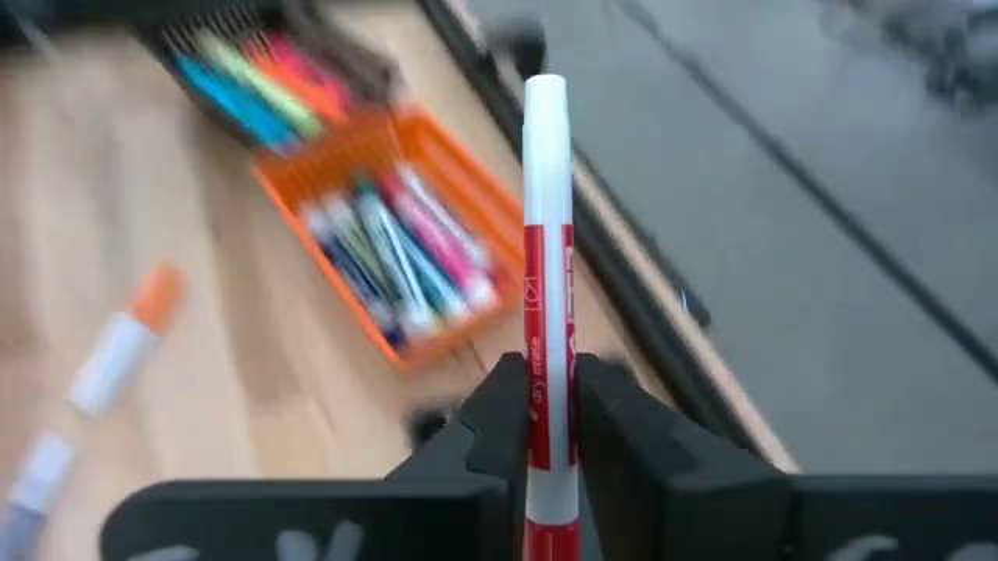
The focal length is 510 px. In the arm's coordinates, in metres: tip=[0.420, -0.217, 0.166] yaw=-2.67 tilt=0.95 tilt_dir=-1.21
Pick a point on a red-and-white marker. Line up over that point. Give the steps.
Red-and-white marker: at (549, 310)
Going straight down, the gripper lands at: (549, 367)
Gap right in the picture: about -0.003 m
Gap up in the picture: about 0.005 m
Picture right, in the arm's axes = (cos(yaw), sin(yaw)) = (cos(-2.67), sin(-2.67)) = (-0.891, -0.454)
Picture up, in the arm's axes = (-sin(yaw), cos(yaw)) = (0.454, -0.891)
Move = gap right * picture right + gap up * picture up = -0.003 * (-0.891, -0.454) + 0.005 * (0.454, -0.891) = (0.005, -0.003) m
New position = tip + move = (0.420, -0.217) + (0.005, -0.003) = (0.425, -0.220) m
Length of the move = sqrt(0.005^2 + (-0.003)^2) = 0.006 m
Already lined up (within 0.02 m)? 0.006 < 0.02, so yes
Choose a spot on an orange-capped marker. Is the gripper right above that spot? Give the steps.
Orange-capped marker: at (130, 337)
Going straight down, the gripper lands at: (549, 367)
Gap right in the picture: about -0.192 m
Gap up in the picture: about 0.083 m
Picture right, in the arm's axes = (cos(yaw), sin(yaw)) = (cos(-2.67), sin(-2.67)) = (-0.891, -0.454)
Picture up, in the arm's axes = (-sin(yaw), cos(yaw)) = (0.454, -0.891)
Move = gap right * picture right + gap up * picture up = -0.192 * (-0.891, -0.454) + 0.083 * (0.454, -0.891) = (0.209, 0.013) m
New position = tip + move = (0.420, -0.217) + (0.209, 0.013) = (0.629, -0.204) m
Length of the move = sqrt(0.209^2 + 0.013^2) = 0.209 m
Lined up (within 0.02 m)? 0.209 >= 0.02, so no
